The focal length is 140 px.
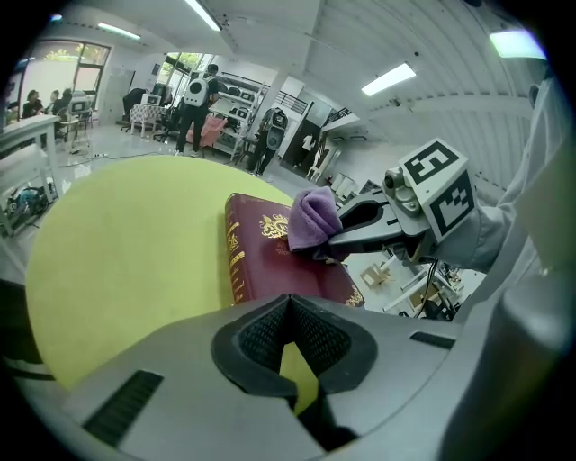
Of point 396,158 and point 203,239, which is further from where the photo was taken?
point 396,158

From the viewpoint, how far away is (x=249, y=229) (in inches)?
6.75

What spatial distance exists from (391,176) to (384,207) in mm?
41

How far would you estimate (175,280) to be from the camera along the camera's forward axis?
12.1 centimetres

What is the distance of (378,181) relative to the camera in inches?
141.14

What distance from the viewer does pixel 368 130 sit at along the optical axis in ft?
12.435

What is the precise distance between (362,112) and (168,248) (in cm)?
483.5

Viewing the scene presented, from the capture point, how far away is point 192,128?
2.260 meters

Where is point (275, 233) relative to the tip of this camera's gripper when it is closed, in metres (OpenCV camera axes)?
(-0.024, -0.045, 0.088)

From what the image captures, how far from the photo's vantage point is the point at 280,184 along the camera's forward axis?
11.393ft

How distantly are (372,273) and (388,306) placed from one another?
569mm

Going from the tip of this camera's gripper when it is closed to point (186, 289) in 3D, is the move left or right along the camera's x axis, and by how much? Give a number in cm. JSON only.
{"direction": "left", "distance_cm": 11.7}

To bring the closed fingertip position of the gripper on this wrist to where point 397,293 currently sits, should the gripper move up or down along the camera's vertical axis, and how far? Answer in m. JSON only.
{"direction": "down", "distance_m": 1.205}

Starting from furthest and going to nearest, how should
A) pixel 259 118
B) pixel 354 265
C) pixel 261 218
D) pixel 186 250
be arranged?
pixel 259 118 → pixel 354 265 → pixel 261 218 → pixel 186 250

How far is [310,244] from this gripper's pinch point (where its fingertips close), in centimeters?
8.2

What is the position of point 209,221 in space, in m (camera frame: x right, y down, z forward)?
(-0.131, -0.010, 0.212)

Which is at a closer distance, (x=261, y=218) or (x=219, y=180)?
(x=261, y=218)

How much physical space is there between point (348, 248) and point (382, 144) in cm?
555.0

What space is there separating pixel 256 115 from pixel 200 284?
4304mm

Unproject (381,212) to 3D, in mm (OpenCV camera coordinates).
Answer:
(124, -21, 157)

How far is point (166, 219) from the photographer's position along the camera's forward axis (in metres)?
0.169

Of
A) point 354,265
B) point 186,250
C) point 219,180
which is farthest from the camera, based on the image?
point 354,265

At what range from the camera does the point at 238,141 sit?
296.7 cm

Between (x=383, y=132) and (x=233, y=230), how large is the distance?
16.870 feet

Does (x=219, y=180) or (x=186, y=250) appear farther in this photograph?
(x=219, y=180)

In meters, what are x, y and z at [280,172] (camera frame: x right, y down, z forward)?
(-0.206, -1.804, 4.226)

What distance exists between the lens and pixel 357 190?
4.333m
